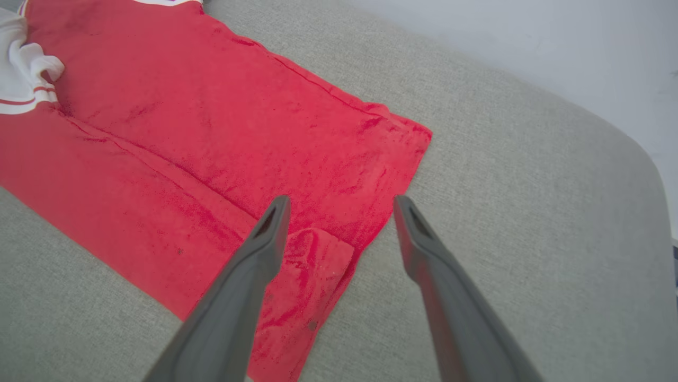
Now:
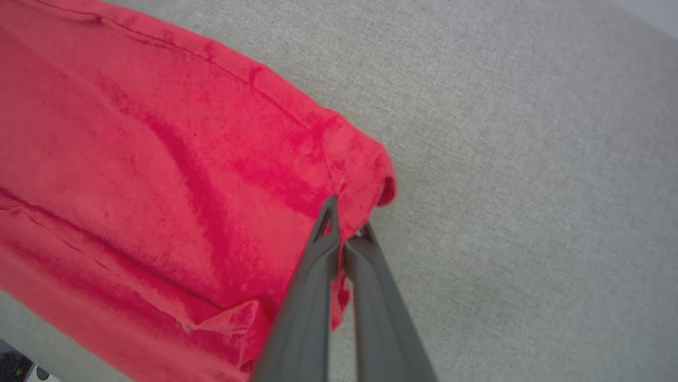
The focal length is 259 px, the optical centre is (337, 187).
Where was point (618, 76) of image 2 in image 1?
[555, 139]
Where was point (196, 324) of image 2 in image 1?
hidden
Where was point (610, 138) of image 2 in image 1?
[557, 183]
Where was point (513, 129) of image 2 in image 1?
[482, 175]
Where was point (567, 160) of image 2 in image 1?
[527, 199]
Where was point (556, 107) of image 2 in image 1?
[512, 160]
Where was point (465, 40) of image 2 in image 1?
[440, 112]
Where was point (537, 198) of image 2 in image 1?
[509, 228]
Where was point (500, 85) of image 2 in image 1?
[469, 144]
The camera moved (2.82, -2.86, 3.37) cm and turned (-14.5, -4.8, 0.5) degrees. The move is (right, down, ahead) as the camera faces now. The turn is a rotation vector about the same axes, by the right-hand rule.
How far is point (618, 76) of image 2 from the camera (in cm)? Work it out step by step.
Match in image 1: (555, 139)
Lens distortion: too large to triangulate
Depth by eye ≈ 19.8 cm
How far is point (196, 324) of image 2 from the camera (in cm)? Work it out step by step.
Match in image 1: hidden, so can't triangulate
Depth by eye ≈ 15.5 cm
